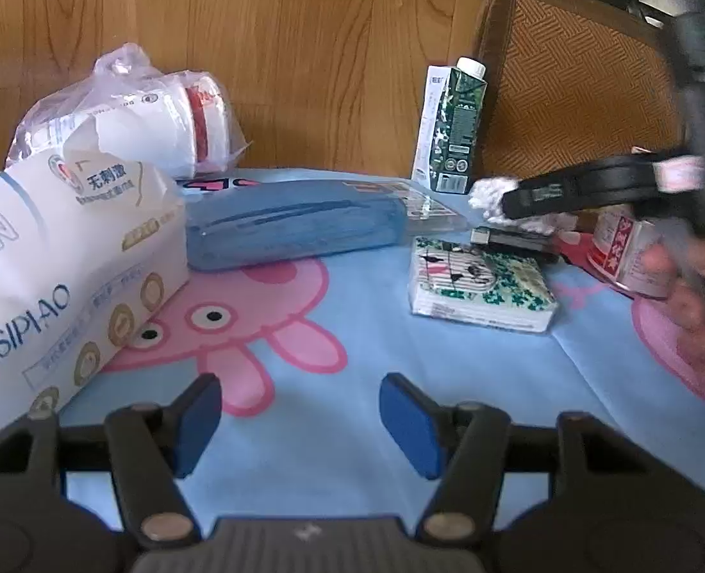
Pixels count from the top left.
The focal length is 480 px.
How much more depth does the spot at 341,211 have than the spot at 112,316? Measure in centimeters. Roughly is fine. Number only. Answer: 11
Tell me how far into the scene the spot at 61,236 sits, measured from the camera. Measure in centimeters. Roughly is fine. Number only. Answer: 14
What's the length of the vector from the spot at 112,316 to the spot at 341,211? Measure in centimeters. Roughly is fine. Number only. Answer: 15
